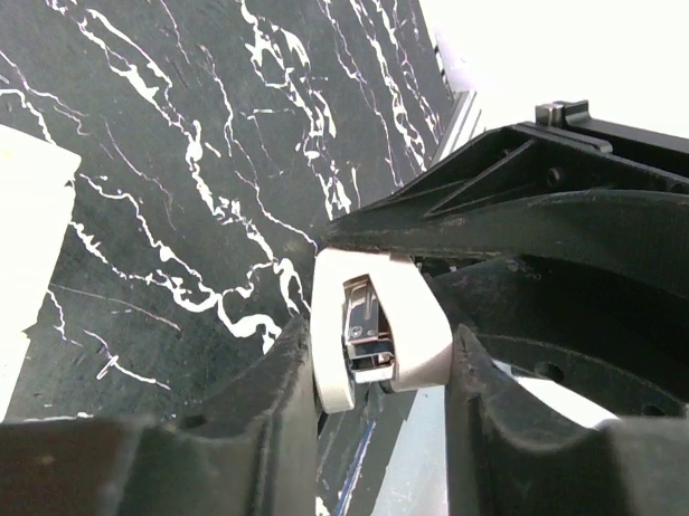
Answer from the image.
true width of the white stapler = 1.4 inches
